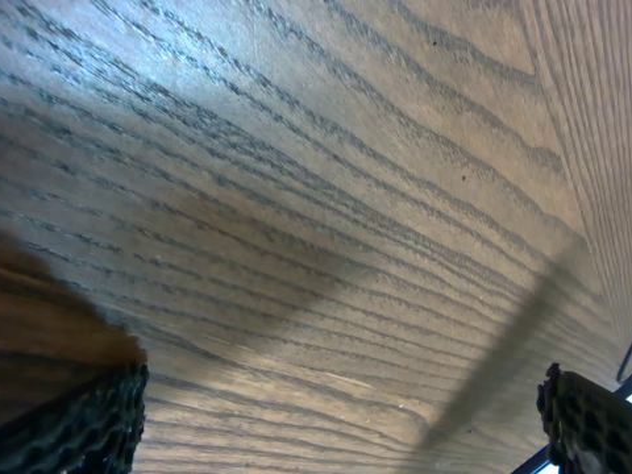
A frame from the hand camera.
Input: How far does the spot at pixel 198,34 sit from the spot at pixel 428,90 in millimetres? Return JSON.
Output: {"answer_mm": 61}
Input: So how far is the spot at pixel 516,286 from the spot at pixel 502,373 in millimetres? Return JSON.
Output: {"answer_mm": 70}
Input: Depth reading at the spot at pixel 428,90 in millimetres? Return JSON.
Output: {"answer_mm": 111}
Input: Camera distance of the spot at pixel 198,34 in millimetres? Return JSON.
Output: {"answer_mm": 75}
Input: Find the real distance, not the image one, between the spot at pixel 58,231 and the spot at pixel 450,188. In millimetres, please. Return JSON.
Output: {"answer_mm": 106}
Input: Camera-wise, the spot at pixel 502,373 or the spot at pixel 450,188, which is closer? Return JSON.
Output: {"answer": "spot at pixel 450,188"}
